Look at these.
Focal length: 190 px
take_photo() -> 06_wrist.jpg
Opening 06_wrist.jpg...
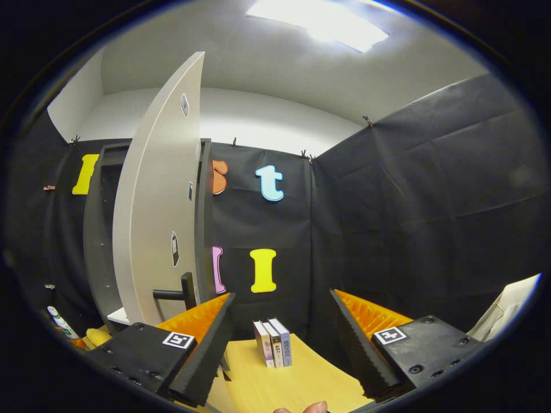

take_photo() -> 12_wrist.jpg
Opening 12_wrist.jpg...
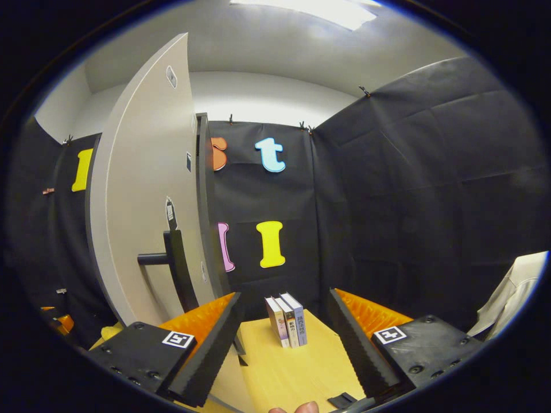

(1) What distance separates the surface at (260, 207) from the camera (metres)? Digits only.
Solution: 0.993
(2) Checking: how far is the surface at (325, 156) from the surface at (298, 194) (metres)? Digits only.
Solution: 0.319
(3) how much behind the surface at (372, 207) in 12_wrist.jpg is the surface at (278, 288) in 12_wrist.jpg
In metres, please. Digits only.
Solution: 0.206
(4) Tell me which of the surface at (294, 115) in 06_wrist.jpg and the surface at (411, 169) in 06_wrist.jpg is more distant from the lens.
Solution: surface at (294, 115) in 06_wrist.jpg
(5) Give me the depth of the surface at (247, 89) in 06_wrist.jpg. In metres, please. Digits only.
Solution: 1.571
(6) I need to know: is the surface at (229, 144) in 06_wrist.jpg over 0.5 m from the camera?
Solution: yep
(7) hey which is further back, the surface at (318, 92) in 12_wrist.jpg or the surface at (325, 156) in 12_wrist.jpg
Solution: surface at (318, 92) in 12_wrist.jpg
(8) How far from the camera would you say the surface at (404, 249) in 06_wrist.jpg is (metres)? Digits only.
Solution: 0.544
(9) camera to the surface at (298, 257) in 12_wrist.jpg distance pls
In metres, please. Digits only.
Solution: 1.020
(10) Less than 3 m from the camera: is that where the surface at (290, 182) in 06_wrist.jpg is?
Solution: yep
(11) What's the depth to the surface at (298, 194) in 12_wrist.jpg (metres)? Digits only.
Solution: 1.094
